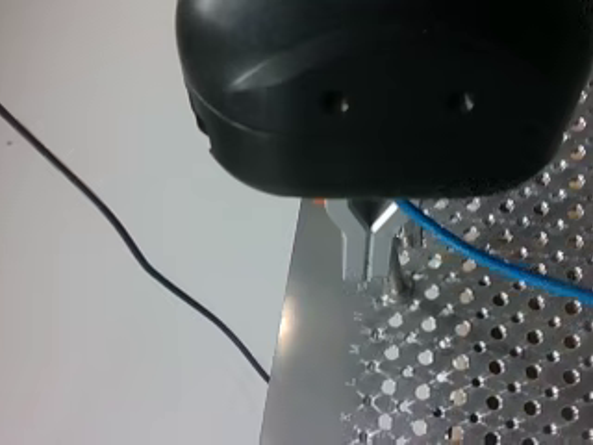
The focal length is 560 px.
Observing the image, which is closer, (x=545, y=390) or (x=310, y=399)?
(x=545, y=390)

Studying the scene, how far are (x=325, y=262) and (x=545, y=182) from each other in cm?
14.7

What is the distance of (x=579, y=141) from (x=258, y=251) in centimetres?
23.8

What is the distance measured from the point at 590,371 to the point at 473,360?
6.3 cm

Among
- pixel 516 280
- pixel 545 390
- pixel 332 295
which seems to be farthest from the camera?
pixel 332 295

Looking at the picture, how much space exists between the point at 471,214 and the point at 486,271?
3.8 centimetres

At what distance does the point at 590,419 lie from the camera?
0.30 meters

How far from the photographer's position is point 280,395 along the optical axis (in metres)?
0.34

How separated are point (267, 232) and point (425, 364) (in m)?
0.17

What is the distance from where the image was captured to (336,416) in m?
0.33

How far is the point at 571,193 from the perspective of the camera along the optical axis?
34.1 centimetres

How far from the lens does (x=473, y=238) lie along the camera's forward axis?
34.4 centimetres

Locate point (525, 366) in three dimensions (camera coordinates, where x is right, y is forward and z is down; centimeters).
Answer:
(13.1, 31.5, 8.2)

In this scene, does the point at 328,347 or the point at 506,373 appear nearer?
the point at 506,373

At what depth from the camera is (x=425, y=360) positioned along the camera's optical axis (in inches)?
12.94

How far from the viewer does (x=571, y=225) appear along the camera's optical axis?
1.098 feet

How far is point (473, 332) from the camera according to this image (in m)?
0.33

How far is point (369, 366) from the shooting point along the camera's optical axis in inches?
13.19

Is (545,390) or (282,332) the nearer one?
(545,390)

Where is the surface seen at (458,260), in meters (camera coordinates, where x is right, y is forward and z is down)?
(0.100, 0.342, 0.023)

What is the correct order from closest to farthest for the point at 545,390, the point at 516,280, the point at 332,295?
the point at 545,390
the point at 516,280
the point at 332,295

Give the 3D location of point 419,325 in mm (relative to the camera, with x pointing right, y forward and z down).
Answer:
(75, 336, 62)
